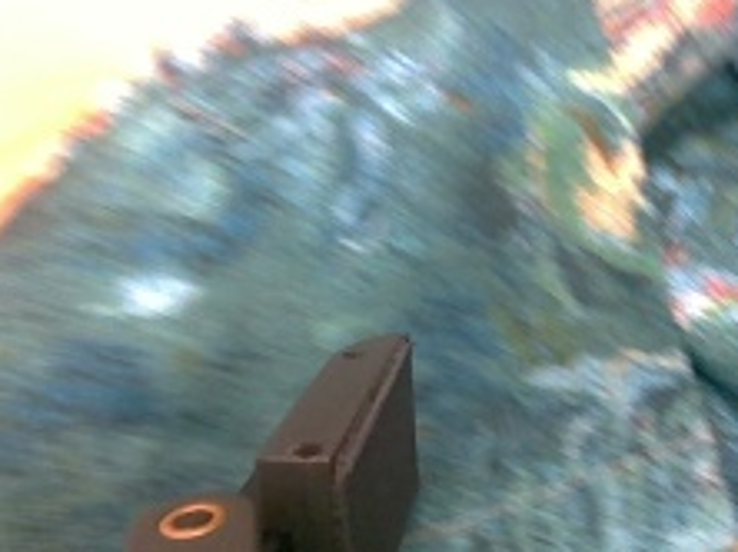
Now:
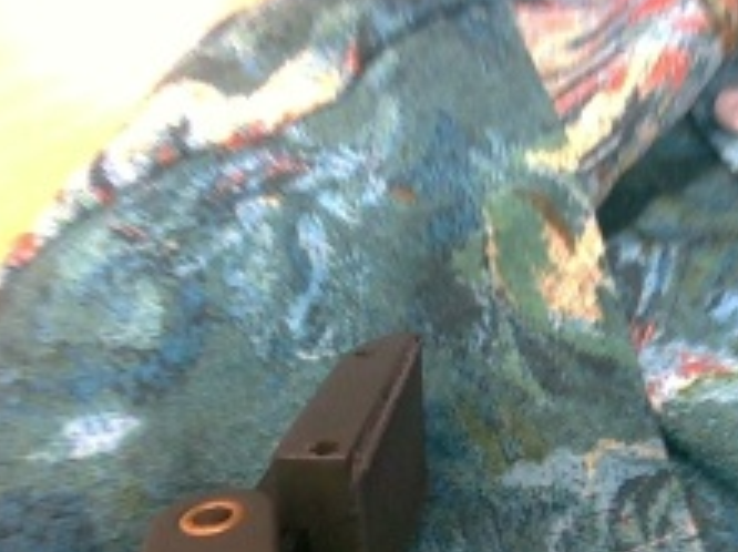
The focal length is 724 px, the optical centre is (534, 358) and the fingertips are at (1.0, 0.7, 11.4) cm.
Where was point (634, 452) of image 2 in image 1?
[657, 363]
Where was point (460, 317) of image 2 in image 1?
[502, 222]
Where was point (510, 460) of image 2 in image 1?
[538, 362]
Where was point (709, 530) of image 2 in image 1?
[724, 442]
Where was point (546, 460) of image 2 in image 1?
[573, 364]
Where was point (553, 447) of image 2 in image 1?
[580, 353]
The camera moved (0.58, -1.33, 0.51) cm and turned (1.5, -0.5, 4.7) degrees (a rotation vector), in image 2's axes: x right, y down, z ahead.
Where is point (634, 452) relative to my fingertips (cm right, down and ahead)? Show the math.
Match in image 1: (657, 363)
Lens distortion: small
Without the rotation = (657, 363) rotated by (-1.5, 0.5, -4.7) degrees = (664, 372)
Parallax in y = 372 - 452 = -80 px
Pixels from centre = 372 - 358 = 14 px
Depth = (focal length * move down - pixels from centre * move ahead) / parallax = (724 * (-1.33) - 14 * 0.51) / (-80) = (-962.92 - 7.14) / (-80) = -970.06 / (-80) = 12.1 cm
Right of the camera = (x - centre x) * depth / focal length = (634 - 534) * 12.1 / 724 = 1.7 cm
Down from the camera = (y - centre y) * depth / focal length = (452 - 358) * 12.1 / 724 = 1.6 cm
From the fingertips = (right, down, depth) - fingertips = (1.7, 1.6, 12.1) - (1.0, 0.7, 11.4) = (0.7, 0.9, 0.7) cm
Between the fingers? maybe
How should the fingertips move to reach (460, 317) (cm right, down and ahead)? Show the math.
Match in image 1: (502, 222)
Lens distortion: small
Without the rotation = (502, 222) rotated by (-1.5, 0.5, -4.7) degrees = (498, 244)
Parallax in y = 244 - 317 = -73 px
Pixels from centre = 244 - 358 = -114 px
Depth = (focal length * move down - pixels from centre * move ahead) / parallax = (724 * (-1.33) - (-114) * 0.51) / (-73) = (-962.92 - (-58.14)) / (-73) = -904.78 / (-73) = 12.4 cm
Right of the camera = (x - centre x) * depth / focal length = (460 - 534) * 12.4 / 724 = -1.3 cm
Down from the camera = (y - centre y) * depth / focal length = (317 - 358) * 12.4 / 724 = -0.7 cm
From the fingertips = (right, down, depth) - fingertips = (-1.3, -0.7, 12.4) - (1.0, 0.7, 11.4) = (-2.3, -1.4, 1.0) cm
Between the fingers? maybe
